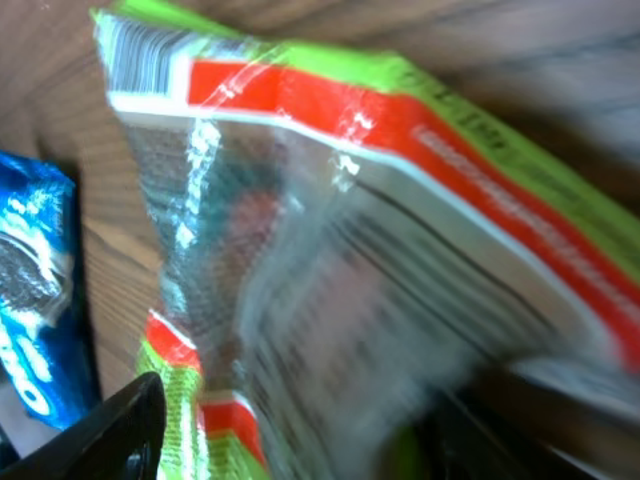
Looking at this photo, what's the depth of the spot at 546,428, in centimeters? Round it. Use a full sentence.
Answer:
The spot at 546,428 appears at a camera distance of 9 centimeters.
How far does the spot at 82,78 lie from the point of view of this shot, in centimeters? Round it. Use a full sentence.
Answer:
Looking through the camera, the spot at 82,78 is about 17 centimeters away.
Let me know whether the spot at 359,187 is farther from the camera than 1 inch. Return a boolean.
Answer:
True
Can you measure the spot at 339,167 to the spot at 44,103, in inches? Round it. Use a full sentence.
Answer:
Taking depth into account, the spot at 339,167 and the spot at 44,103 are 8 inches apart.
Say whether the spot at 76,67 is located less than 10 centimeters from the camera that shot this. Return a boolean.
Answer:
False
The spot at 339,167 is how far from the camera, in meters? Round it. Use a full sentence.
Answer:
Looking through the camera, the spot at 339,167 is about 0.08 meters away.
